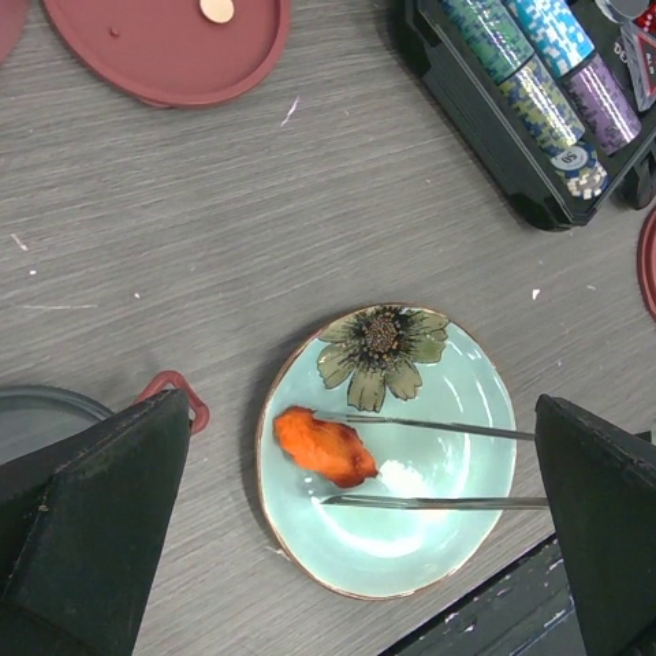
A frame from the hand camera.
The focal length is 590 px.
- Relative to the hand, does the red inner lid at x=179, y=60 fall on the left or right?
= left
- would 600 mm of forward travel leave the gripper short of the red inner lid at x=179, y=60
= nope
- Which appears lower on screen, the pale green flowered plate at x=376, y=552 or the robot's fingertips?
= the pale green flowered plate at x=376, y=552
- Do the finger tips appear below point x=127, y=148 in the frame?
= yep
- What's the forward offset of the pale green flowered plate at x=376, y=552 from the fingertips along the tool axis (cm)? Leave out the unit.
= 6.1
